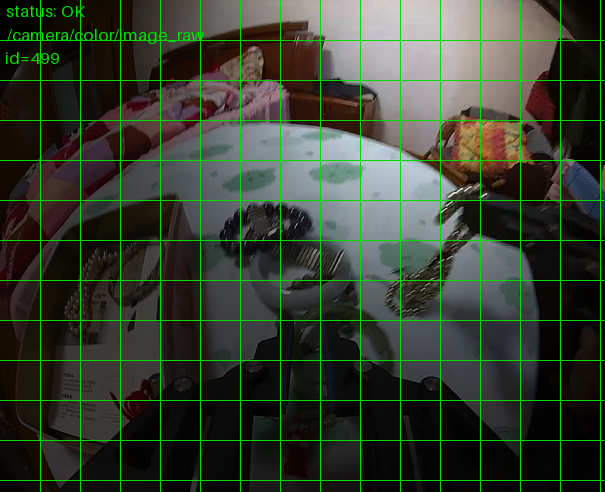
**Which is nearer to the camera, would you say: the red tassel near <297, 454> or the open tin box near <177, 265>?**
The red tassel.

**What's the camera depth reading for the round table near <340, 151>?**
About 31 centimetres.

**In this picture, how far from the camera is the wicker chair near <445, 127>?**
About 88 centimetres.

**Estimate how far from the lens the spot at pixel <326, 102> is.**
About 125 centimetres.

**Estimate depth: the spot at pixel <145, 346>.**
About 13 centimetres.

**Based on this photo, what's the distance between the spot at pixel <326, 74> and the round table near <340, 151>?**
About 170 centimetres.

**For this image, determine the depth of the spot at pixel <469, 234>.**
About 9 centimetres.

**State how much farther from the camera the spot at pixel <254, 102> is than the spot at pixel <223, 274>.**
About 98 centimetres.

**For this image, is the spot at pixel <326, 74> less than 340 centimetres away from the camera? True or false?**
True.

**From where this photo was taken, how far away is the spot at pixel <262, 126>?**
About 38 centimetres.

